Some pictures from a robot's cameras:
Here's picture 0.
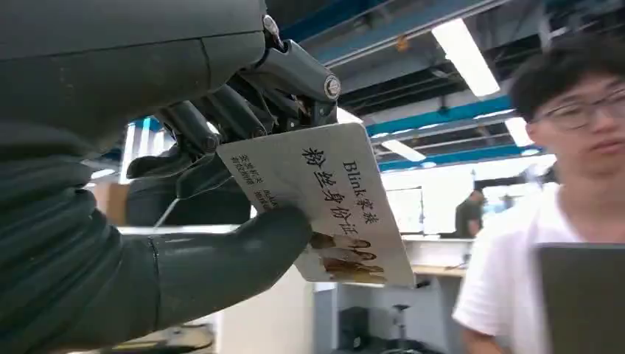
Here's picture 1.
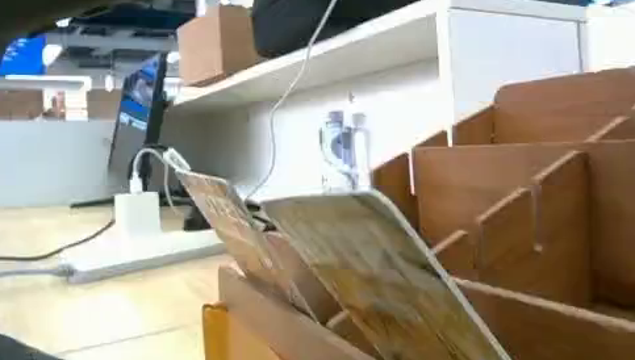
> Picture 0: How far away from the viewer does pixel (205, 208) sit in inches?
Around 24.1in.
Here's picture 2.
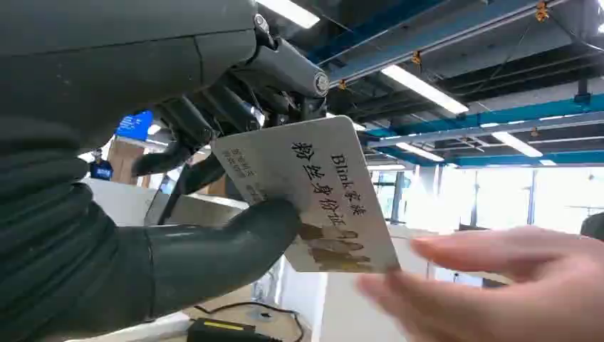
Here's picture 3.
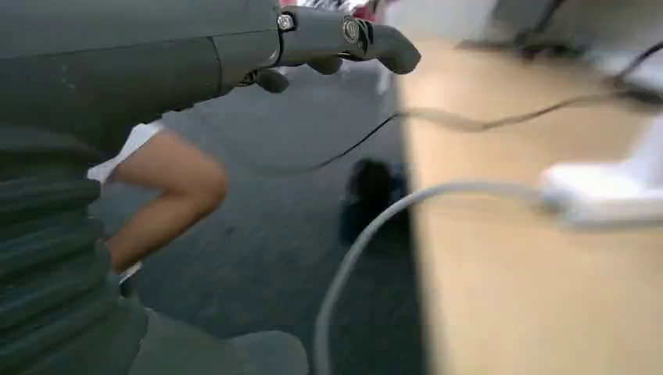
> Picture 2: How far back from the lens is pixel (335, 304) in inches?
Around 14.1in.
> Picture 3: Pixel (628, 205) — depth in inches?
Around 10.7in.
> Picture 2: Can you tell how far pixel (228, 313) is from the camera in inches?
Around 26.6in.
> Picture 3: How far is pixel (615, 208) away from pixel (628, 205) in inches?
Around 0.5in.
